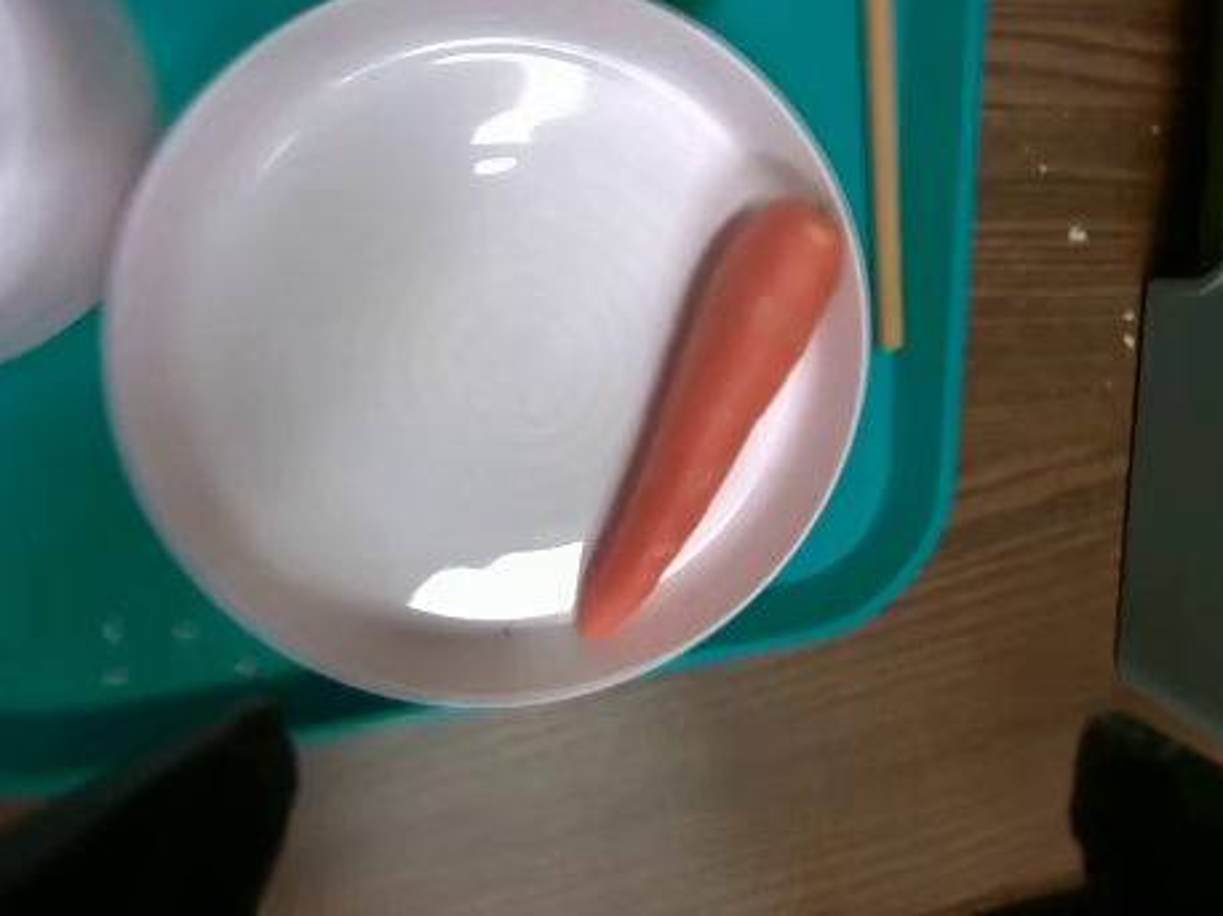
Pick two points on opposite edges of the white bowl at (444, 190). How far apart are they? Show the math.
Physical size: about 18.3 cm
Opposite edges: (108, 336), (866, 336)
Size in pixels = 866 - 108 = 758 px
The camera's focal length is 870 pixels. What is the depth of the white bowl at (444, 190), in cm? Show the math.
Distance = focal length * physical size / size in pixels = 870 * 18.3 / 758 = 21.0 cm
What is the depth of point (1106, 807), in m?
0.089
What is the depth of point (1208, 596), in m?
0.293
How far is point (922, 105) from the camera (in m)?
0.242
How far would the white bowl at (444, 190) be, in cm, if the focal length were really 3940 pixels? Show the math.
Distance = focal length * physical size / size in pixels = 3940 * 18.3 / 758 = 95.1 cm
